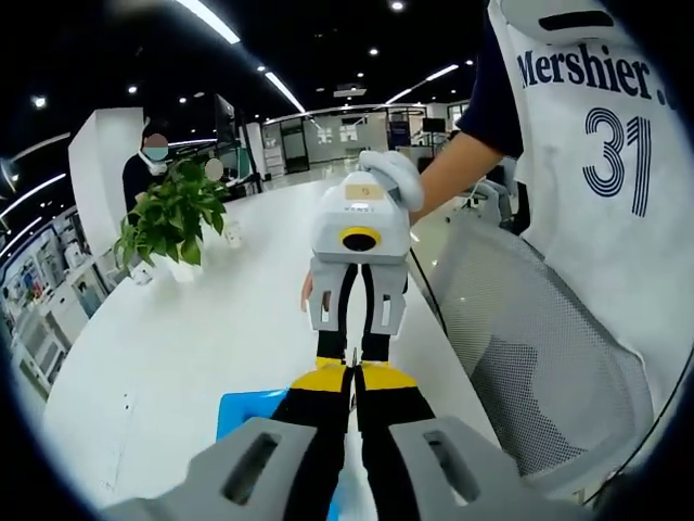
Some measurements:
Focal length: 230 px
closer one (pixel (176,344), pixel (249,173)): pixel (176,344)
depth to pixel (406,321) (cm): 37
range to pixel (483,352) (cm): 29
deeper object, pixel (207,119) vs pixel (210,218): pixel (207,119)
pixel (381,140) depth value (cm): 550
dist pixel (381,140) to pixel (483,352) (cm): 626
